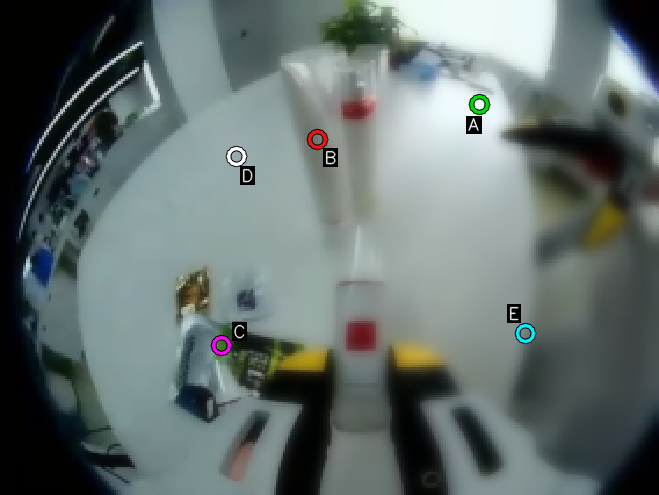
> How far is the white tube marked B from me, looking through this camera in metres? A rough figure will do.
0.13
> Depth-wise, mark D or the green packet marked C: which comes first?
green packet marked C
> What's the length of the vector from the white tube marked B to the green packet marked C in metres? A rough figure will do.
0.21
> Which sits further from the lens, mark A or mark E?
mark A
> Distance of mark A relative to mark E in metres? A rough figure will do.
0.65
